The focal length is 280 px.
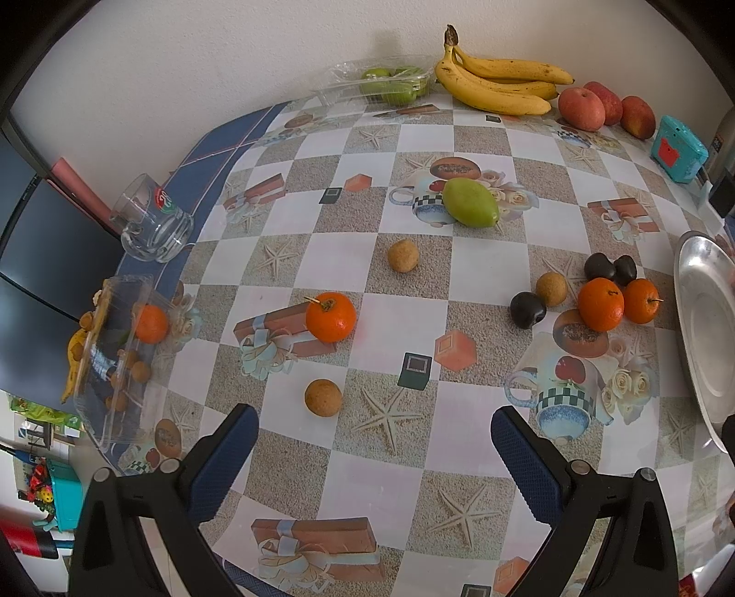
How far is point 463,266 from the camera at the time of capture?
21.4cm

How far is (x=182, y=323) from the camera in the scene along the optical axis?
26.5cm

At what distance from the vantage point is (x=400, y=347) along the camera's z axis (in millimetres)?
201

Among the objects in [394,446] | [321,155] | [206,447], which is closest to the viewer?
[206,447]

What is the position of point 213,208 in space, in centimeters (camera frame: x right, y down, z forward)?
(-22.3, -16.1, 32.7)

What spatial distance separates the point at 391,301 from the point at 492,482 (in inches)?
5.99

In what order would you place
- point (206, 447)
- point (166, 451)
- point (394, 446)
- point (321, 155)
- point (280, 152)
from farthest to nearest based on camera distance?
point (280, 152) > point (321, 155) > point (166, 451) > point (394, 446) > point (206, 447)

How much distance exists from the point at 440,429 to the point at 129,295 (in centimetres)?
31.2

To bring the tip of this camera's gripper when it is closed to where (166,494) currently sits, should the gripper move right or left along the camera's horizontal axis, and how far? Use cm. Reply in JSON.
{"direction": "left", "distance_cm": 5.4}

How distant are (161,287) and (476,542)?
17.17 inches

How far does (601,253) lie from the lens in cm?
16.9

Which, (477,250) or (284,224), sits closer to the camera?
(477,250)

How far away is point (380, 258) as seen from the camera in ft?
0.764

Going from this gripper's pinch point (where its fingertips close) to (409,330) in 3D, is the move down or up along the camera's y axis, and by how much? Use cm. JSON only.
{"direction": "up", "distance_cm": 2.9}

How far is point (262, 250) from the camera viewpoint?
270 millimetres

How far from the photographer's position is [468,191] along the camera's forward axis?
0.199 metres

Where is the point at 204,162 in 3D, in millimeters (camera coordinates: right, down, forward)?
(-326, -313, 412)

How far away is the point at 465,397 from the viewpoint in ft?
0.583

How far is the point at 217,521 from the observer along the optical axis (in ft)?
0.564

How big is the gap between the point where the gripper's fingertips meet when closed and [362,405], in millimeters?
67

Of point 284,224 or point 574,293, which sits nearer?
point 574,293

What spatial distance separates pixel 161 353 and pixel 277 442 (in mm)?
189

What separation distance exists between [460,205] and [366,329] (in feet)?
0.406

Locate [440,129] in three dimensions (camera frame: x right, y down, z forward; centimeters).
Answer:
(8.5, -23.9, 28.1)

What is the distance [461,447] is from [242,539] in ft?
0.622

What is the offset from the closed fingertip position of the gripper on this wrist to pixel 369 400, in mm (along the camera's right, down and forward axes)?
(-2, 19, 63)

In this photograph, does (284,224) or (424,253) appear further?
(284,224)
